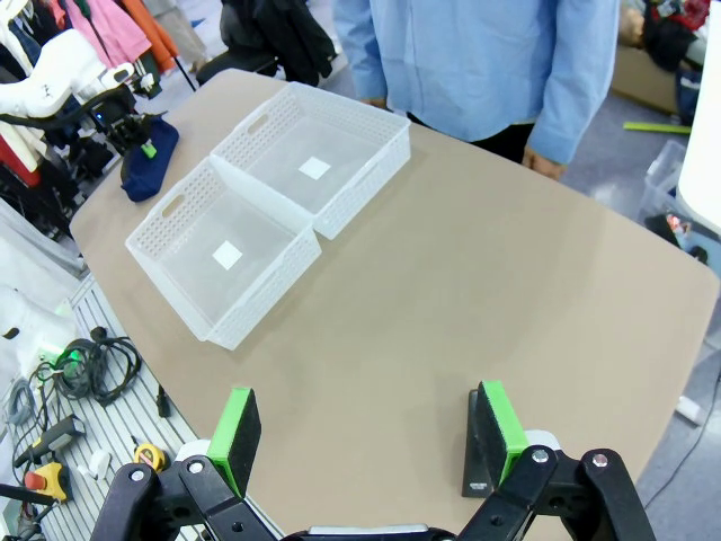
1. Is the spot at (380,14) nearer than 100 cm to the camera or not? Return a boolean.
true
2. Is the spot at (527,395) nearer than 25 cm to the camera or not? Return a boolean.
false
3. Is the spot at (490,309) nearer than 30 cm to the camera or not? Return a boolean.
false
